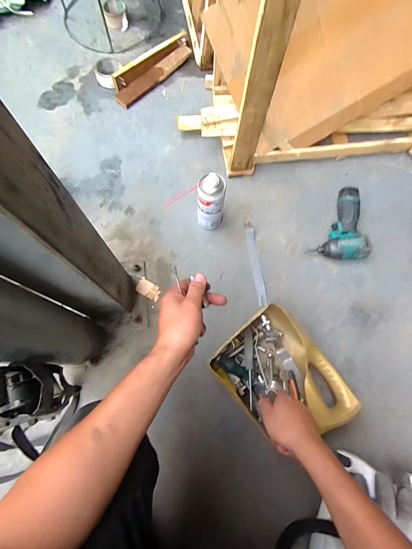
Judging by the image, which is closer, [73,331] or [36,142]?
[73,331]

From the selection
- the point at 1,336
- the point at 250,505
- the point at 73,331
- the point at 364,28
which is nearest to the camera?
the point at 1,336

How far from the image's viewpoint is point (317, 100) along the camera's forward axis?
0.758m

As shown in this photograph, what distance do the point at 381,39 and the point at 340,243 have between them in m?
0.525

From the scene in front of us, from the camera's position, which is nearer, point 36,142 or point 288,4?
point 288,4

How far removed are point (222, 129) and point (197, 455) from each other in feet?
2.710

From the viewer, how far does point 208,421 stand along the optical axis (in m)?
0.635

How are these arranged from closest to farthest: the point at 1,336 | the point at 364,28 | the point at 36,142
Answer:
the point at 1,336 < the point at 364,28 < the point at 36,142

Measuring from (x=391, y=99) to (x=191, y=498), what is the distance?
1.139 metres

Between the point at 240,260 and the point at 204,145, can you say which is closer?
the point at 240,260

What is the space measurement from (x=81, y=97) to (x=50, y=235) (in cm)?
83.7

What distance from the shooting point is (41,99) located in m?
0.901

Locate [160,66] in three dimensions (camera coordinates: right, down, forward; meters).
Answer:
(-0.147, -0.682, 0.919)

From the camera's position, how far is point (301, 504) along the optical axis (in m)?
0.560

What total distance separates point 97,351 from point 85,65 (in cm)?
95.3

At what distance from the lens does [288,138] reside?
78.6cm

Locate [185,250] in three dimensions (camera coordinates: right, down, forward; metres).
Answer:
(-0.054, -0.065, 0.753)

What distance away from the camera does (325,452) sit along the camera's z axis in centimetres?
36.7

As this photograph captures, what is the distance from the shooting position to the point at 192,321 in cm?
35.8

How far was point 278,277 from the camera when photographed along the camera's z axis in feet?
2.376

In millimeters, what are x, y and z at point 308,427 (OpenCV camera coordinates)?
(147, 219, 402)

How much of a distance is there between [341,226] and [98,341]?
672 millimetres

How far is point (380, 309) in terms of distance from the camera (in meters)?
0.703
